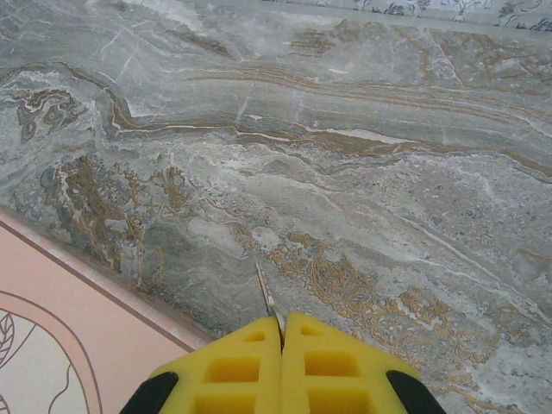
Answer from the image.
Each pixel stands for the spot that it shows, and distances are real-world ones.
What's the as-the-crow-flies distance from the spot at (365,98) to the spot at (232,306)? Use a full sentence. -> The 3D distance between the spot at (365,98) and the spot at (232,306) comes to 16.3cm.
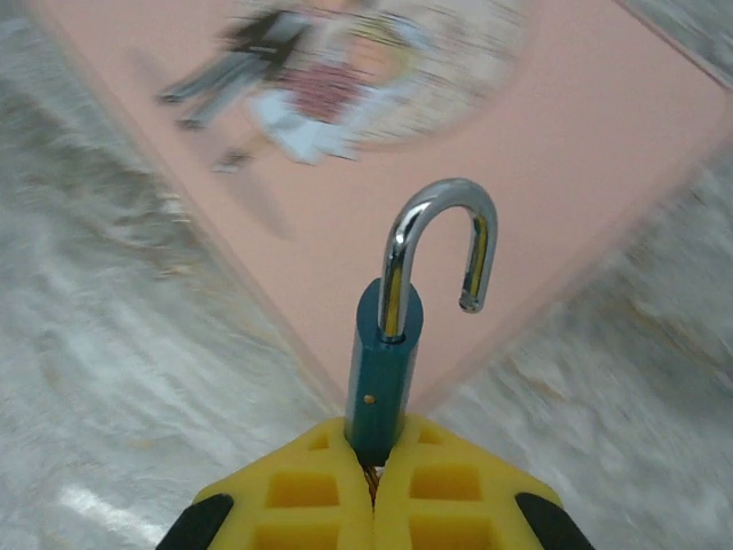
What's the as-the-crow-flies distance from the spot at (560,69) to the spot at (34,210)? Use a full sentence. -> The 3D distance between the spot at (560,69) and the spot at (34,210) comes to 28.1cm.
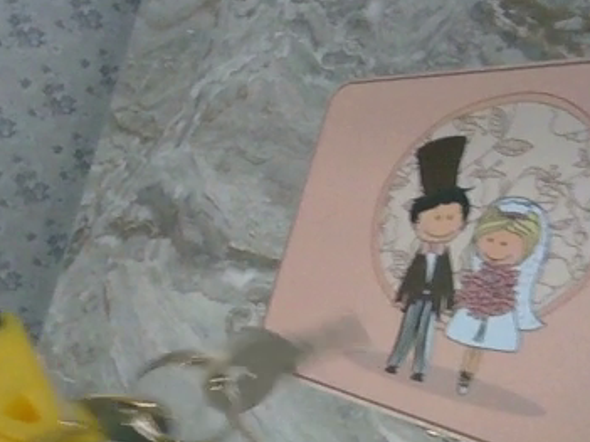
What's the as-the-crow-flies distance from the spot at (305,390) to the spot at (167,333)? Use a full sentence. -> The 3D distance between the spot at (305,390) and the spot at (167,333) comes to 17.1cm.
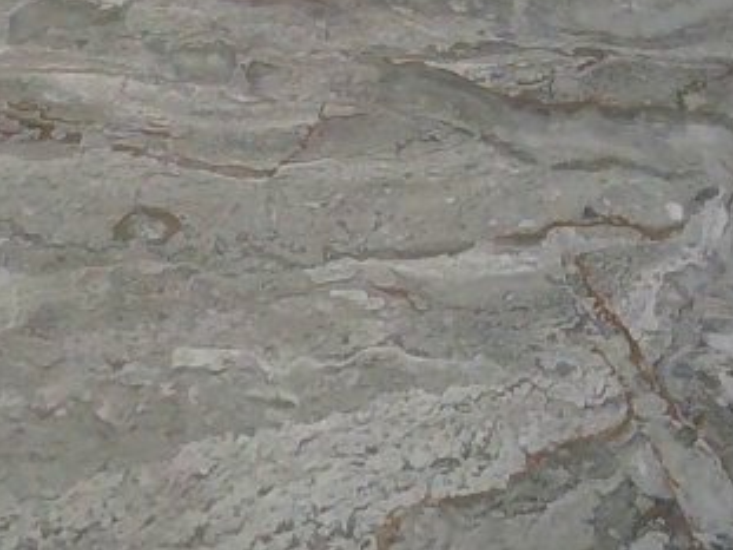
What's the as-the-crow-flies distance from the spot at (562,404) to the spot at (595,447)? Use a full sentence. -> The 3D distance between the spot at (562,404) and the spot at (595,447) comes to 1.0cm.
